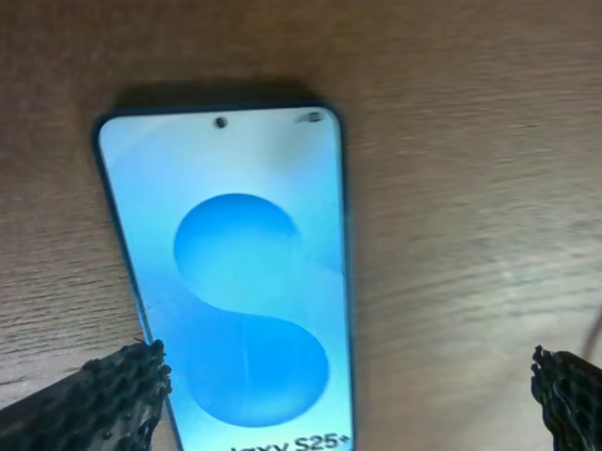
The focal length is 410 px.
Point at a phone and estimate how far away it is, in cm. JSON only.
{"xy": [223, 179], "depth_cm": 13.3}
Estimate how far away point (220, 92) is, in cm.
13.0
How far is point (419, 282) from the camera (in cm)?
17.0
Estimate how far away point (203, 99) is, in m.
0.13
